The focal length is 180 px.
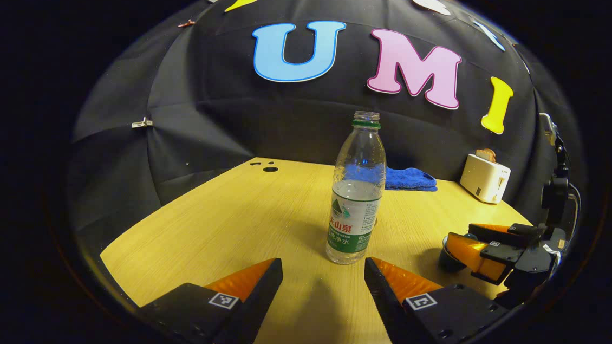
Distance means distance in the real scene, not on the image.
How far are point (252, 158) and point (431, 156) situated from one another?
0.706 metres

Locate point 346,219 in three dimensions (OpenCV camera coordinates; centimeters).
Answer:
(4.6, 6.1, 18.6)

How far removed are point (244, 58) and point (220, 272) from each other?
0.700m

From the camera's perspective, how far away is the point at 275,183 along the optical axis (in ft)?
1.546

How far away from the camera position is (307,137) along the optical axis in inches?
23.22

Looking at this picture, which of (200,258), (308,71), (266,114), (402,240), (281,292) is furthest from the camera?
(266,114)

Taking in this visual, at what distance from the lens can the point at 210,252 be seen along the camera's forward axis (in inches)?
8.52

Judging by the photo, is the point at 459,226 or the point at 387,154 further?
the point at 387,154

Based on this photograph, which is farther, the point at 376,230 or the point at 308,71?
the point at 308,71

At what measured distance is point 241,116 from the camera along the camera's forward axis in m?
0.586

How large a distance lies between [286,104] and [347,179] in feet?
1.515

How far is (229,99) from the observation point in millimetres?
558

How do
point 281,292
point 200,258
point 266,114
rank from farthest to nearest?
point 266,114, point 200,258, point 281,292

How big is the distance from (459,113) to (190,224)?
0.871 metres

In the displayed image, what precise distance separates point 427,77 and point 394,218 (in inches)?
20.47

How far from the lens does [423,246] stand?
0.762ft

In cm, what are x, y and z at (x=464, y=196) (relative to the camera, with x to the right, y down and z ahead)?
(56.3, 8.9, 41.7)

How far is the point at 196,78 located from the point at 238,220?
0.693 meters

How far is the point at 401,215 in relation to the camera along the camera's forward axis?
1.099ft

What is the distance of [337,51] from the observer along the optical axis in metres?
0.414

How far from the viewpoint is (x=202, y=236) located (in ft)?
0.819

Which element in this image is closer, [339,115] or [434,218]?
[434,218]

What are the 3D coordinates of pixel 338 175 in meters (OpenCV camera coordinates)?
(0.036, 0.005, 0.186)
